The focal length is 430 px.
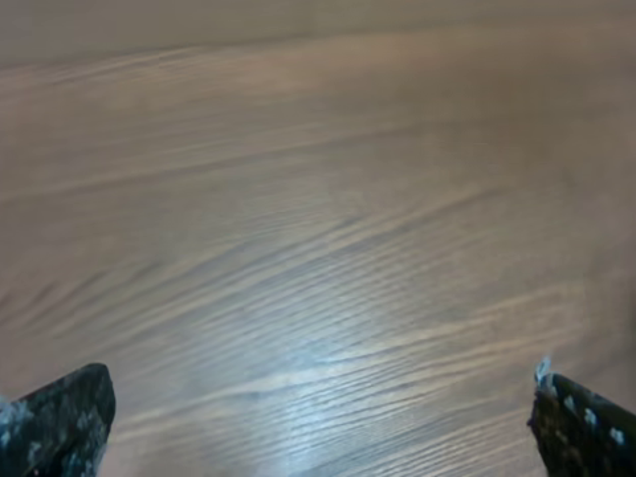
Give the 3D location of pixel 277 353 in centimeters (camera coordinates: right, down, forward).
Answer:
(-3.2, 9.3, 35.0)

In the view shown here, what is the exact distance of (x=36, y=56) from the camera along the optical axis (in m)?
0.45

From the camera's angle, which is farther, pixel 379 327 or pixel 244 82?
pixel 244 82

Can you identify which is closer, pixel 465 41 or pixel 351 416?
pixel 351 416

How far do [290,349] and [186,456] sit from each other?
0.11m

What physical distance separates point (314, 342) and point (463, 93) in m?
0.36

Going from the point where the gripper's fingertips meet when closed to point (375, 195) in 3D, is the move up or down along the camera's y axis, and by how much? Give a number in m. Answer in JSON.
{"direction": "up", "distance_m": 0.077}

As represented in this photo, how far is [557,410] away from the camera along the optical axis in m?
0.09

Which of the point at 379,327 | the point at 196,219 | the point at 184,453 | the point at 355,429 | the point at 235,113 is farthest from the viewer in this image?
the point at 235,113

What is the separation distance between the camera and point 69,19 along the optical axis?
16.85 inches

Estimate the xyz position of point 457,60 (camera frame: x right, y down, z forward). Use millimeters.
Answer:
(180, -229, 546)

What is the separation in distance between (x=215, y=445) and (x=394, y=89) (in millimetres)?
413

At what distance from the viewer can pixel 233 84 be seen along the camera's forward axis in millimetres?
476

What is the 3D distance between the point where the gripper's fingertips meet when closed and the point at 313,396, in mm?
260

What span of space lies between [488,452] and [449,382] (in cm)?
5.9

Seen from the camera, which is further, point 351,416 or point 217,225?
point 217,225

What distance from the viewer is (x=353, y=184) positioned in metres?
0.43

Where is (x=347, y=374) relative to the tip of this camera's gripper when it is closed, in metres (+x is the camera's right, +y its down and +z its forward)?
(0.023, 0.077, 0.255)

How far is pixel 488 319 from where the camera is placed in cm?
38.8

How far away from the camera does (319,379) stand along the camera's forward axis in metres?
0.34

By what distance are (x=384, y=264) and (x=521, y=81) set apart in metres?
0.34

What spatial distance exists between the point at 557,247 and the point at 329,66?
12.71 inches

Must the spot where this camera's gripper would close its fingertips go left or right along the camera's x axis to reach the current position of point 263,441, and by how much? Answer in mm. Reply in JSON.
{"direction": "left", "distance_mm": 42}

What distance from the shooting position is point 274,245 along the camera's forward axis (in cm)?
39.3

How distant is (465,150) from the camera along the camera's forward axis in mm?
477

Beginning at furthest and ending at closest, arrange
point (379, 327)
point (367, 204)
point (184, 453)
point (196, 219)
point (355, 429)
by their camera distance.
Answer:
point (367, 204) > point (196, 219) > point (379, 327) > point (355, 429) > point (184, 453)

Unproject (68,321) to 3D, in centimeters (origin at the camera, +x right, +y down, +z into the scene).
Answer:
(-19.5, 6.5, 34.0)
